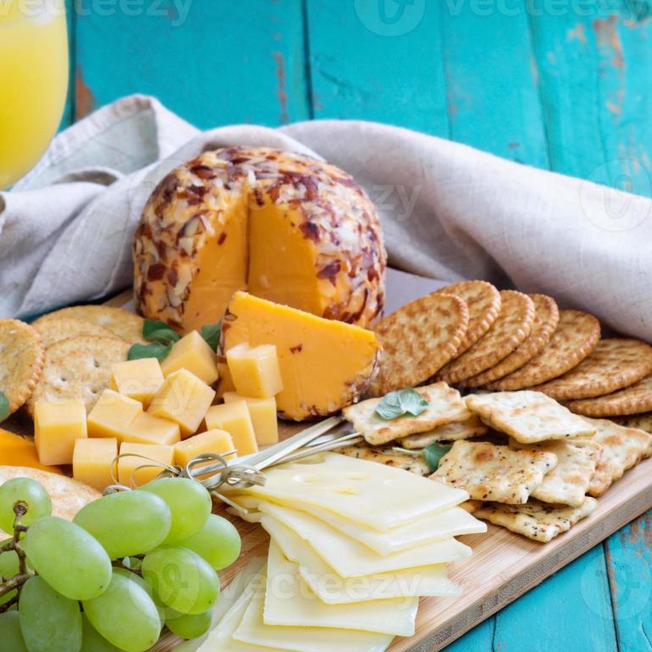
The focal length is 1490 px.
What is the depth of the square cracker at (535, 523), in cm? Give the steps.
Edges: (474, 516), (597, 506)
Physical span ≈ 17.0 cm
Span in pixels = √((597 − 474)² + (516 − 506)²) = 123 px
Distance from the camera = focal length × physical span / span in pixels = 1490 × 17.0 / 123 = 205.9 cm
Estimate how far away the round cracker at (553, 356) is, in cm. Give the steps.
Edges: (588, 313), (516, 390)
Physical span ≈ 16.5 cm
Span in pixels = √((588 − 516)² + (390 − 313)²) = 105 px
Distance from the camera = focal length × physical span / span in pixels = 1490 × 16.5 / 105 = 234.1 cm
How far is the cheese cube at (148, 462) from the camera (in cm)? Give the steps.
Edges: (116, 464), (172, 464)
Physical span ≈ 7.9 cm
Span in pixels = 172 − 116 = 56 px
Distance from the camera = focal length × physical span / span in pixels = 1490 × 7.9 / 56 = 210.2 cm
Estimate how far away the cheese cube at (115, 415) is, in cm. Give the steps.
Edges: (116, 391), (96, 437)
Physical span ≈ 7.2 cm
Span in pixels = √((116 − 96)² + (437 − 391)²) = 50 px
Distance from the camera = focal length × physical span / span in pixels = 1490 × 7.2 / 50 = 214.6 cm
